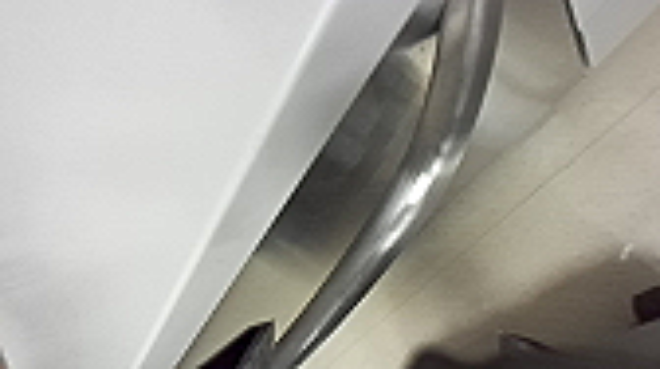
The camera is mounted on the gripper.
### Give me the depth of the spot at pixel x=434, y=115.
5.5 inches

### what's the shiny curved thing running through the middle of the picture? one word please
handle

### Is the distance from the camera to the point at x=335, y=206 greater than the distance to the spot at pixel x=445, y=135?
Yes

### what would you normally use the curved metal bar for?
gripping and pulling something open

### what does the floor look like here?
it's a plain beige floor with a thin seam line running across it.

